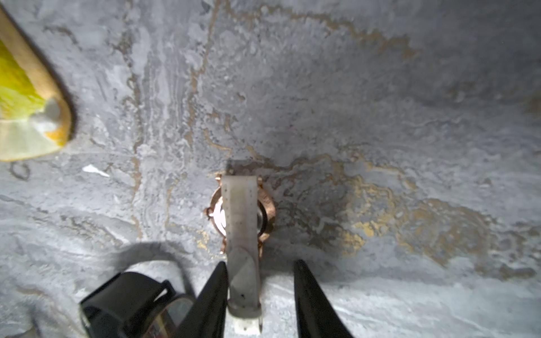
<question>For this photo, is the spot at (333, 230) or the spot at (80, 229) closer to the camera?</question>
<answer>the spot at (333, 230)</answer>
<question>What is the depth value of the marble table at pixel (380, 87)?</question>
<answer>7.3 cm</answer>
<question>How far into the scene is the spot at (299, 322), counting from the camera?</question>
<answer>8.7 cm</answer>
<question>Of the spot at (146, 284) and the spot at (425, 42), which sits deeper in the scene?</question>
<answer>the spot at (146, 284)</answer>
